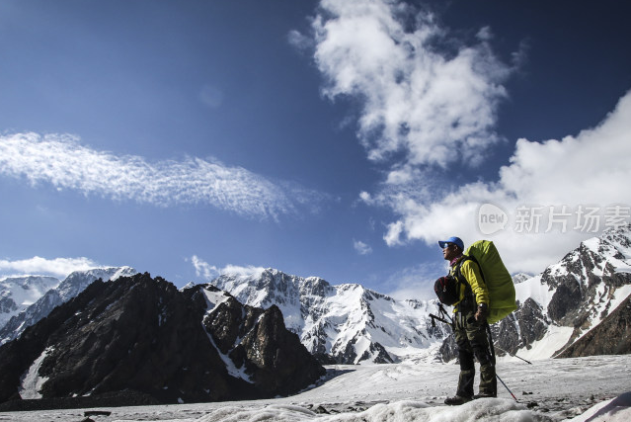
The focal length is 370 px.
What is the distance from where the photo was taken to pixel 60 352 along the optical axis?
7646cm

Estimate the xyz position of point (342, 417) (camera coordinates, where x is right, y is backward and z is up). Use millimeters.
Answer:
(308, -4309, -2447)

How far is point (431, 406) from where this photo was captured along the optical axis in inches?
160

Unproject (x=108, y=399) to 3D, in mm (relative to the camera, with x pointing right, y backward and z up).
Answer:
(-37183, -63844, -33907)

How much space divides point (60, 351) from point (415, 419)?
9627 cm

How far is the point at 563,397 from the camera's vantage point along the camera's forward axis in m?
12.3

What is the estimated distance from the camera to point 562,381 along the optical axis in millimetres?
26010

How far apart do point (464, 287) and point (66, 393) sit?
87.4 metres

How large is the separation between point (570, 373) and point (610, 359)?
16961mm

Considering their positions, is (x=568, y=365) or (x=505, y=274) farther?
(x=568, y=365)

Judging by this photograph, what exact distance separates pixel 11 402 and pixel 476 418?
77.1 metres

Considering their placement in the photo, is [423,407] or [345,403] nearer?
[423,407]

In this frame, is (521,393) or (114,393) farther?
(114,393)

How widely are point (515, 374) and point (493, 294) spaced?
4740 cm

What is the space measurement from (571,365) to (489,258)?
48.9 meters

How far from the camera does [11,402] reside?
5540 cm

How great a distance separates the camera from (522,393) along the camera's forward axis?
1648 centimetres

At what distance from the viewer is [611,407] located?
123 inches

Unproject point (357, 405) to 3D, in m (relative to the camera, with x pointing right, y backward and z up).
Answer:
(2.06, -17.97, -9.60)

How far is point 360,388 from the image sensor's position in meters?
78.6

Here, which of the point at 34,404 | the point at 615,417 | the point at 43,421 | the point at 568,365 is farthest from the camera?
the point at 34,404

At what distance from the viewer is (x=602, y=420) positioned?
2931 millimetres

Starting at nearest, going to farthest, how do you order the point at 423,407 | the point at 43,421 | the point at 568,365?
the point at 423,407, the point at 43,421, the point at 568,365
